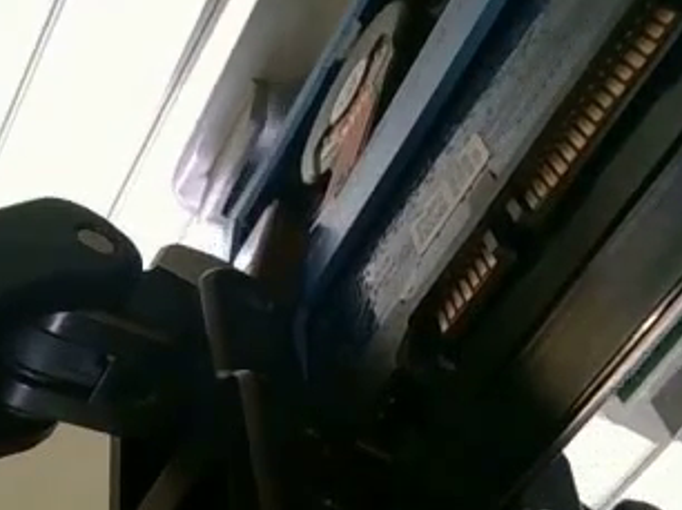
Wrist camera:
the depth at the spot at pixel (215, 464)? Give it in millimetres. 87 mm
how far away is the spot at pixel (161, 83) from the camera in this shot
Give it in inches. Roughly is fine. 11 in
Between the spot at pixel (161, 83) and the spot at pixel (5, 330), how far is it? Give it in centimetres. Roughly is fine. 19 cm
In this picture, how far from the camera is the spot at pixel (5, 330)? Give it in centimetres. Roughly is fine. 9 cm
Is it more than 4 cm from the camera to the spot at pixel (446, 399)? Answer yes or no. Yes
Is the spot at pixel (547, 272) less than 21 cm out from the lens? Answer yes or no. Yes
